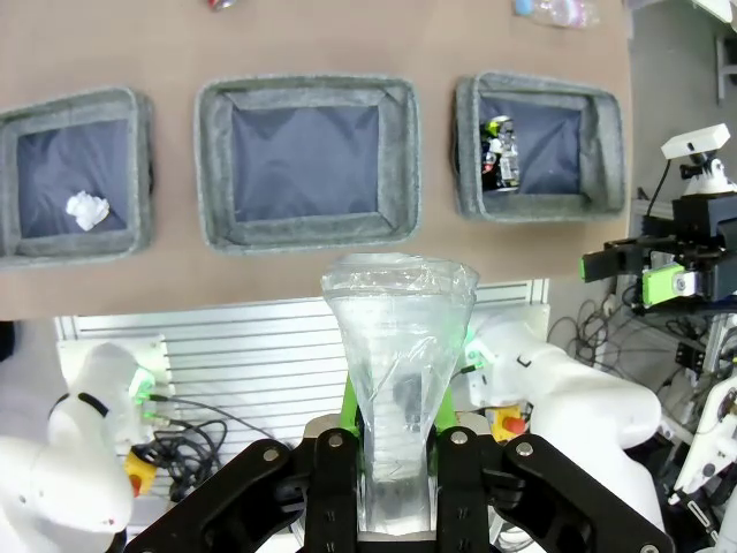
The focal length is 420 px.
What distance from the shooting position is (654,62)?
161.6 cm

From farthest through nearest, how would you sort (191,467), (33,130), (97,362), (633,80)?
(633,80)
(191,467)
(97,362)
(33,130)

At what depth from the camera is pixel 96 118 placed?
47.3cm

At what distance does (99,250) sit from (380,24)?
1.730 ft

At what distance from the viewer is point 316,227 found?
594 mm

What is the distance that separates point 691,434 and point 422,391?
6.066 ft

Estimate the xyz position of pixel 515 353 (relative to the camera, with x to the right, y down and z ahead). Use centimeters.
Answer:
(26.7, 13.2, 75.5)

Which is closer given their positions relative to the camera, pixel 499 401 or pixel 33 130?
pixel 33 130

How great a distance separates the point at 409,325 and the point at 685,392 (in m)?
3.203

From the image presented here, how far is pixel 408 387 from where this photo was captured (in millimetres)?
113

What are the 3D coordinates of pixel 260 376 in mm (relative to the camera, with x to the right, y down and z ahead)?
(-223, 183, 790)

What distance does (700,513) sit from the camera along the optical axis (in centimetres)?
177.8

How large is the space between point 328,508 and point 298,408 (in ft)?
2.581

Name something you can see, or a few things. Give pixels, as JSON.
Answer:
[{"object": "crushed clear plastic bottle", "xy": [397, 312]}, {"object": "baskets", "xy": [302, 236]}]

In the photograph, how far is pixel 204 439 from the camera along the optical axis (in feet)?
2.593

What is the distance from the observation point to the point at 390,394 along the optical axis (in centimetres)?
11.2

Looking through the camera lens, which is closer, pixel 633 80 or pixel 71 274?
pixel 71 274

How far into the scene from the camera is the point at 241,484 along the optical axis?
0.301ft
